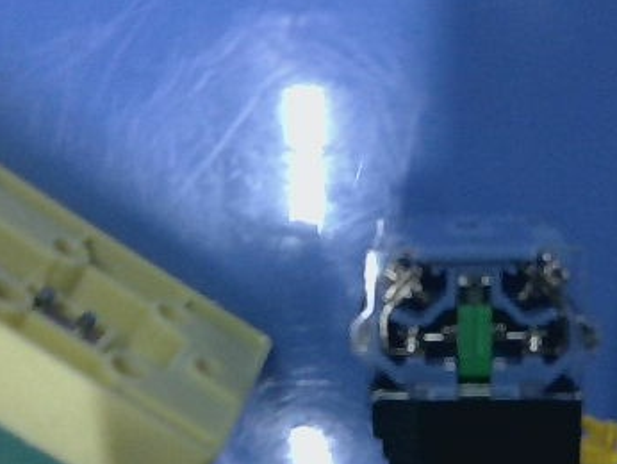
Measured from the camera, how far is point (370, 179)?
6.29 inches

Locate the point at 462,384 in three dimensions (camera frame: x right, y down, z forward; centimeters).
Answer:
(2.4, 2.3, 12.4)

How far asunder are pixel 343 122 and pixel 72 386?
0.222ft

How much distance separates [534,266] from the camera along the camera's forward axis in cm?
12.4

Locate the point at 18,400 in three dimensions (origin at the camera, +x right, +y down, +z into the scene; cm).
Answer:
(-4.3, 2.5, 12.8)

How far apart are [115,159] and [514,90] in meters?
0.077

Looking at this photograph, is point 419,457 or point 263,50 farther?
point 263,50

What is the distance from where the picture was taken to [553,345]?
0.402 feet

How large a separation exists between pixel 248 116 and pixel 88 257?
3.9 centimetres

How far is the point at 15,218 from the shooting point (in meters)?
0.155

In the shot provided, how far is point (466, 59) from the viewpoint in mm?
151

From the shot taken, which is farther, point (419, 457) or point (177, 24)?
point (177, 24)

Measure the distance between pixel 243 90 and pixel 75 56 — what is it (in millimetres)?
32

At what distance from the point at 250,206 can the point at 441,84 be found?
44 millimetres

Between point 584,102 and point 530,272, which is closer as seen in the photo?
point 530,272

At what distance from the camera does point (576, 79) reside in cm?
15.0

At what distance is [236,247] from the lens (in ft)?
0.546

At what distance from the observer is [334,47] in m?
0.154

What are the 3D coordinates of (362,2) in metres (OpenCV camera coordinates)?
(0.010, -0.042, 0.151)

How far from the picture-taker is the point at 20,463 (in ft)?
0.434

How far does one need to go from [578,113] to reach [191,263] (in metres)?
0.081
